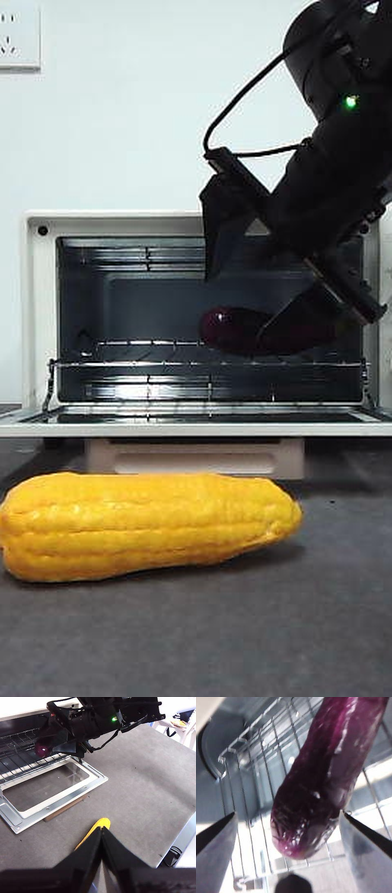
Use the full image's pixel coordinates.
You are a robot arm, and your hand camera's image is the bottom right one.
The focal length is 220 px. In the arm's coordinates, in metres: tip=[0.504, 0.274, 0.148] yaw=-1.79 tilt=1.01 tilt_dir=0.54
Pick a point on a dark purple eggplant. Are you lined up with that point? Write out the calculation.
Dark purple eggplant: at (335, 756)
Going straight down, the gripper lands at: (290, 817)
Gap right in the picture: about 0.028 m
Gap up in the picture: about 0.035 m
Picture right, in the arm's axes = (cos(yaw), sin(yaw)) = (cos(-1.79), sin(-1.79)) = (-0.217, -0.976)
Picture up, in the arm's axes = (-sin(yaw), cos(yaw)) = (0.976, -0.217)
Move = gap right * picture right + gap up * picture up = 0.028 * (-0.217, -0.976) + 0.035 * (0.976, -0.217) = (0.028, -0.035) m
Target = tip + move = (0.504, 0.274) + (0.028, -0.035) = (0.532, 0.239) m
Distance to move = sqrt(0.028^2 + (-0.035)^2) = 0.045 m
Lined up (within 0.02 m)? 0.045 >= 0.02, so no
